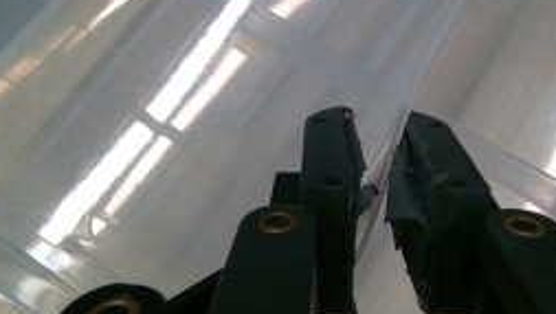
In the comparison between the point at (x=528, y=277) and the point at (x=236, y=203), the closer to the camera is the point at (x=528, y=277).
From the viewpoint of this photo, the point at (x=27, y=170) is 29.9 centimetres away.
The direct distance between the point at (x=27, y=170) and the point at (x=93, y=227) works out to 5.5 centimetres.
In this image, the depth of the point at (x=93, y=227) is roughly 28.6 centimetres.
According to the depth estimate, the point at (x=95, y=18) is 31.4 centimetres from the camera.
